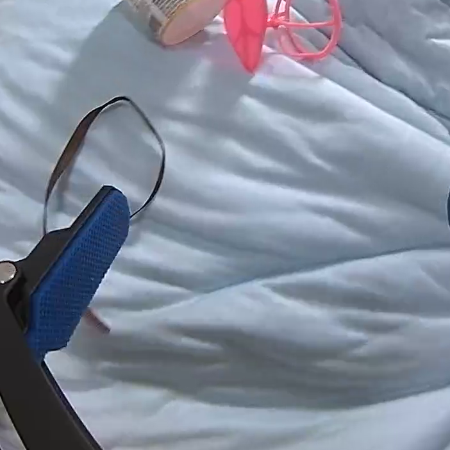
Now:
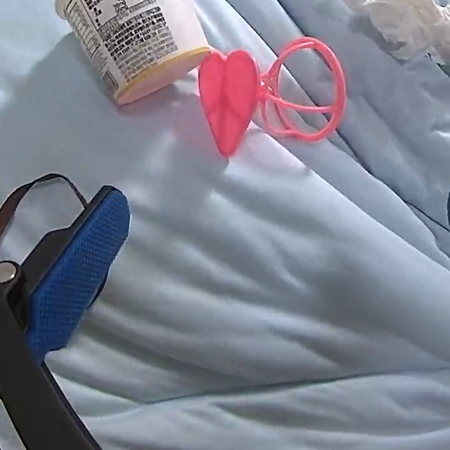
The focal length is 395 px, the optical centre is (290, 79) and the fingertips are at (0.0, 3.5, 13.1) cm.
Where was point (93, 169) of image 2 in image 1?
[147, 91]
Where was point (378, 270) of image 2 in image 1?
[392, 147]
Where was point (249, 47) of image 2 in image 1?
out of view
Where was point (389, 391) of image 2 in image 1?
[425, 267]
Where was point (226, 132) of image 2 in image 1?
[249, 52]
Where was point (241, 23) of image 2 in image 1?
out of view
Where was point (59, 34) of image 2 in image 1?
[109, 6]
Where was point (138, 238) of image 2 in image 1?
[186, 138]
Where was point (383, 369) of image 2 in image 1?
[415, 244]
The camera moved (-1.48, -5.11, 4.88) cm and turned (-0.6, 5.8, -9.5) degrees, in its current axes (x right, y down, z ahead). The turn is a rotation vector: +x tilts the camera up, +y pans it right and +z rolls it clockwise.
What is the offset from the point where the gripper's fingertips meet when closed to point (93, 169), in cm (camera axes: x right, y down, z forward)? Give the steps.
In image 1: (147, 91)
Lens distortion: too large to triangulate
Depth by eye ≈ 16.0 cm
Right of the camera ≈ -9.0 cm
Down from the camera ≈ 4.1 cm
From the fingertips = (right, down, depth) - fingertips = (-9.0, 4.1, 16.0) - (0.0, 3.5, 13.1) = (-9.0, 0.6, 2.9) cm
If I closed now, would that point be between the fingertips? no
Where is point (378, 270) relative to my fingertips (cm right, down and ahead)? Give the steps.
In image 1: (392, 147)
Lens distortion: too large to triangulate
Depth by eye ≈ 17.7 cm
Right of the camera ≈ 4.4 cm
Down from the camera ≈ 9.5 cm
From the fingertips = (right, down, depth) - fingertips = (4.4, 9.5, 17.7) - (0.0, 3.5, 13.1) = (4.4, 6.0, 4.6) cm
If I closed now, would that point be between the fingertips? no
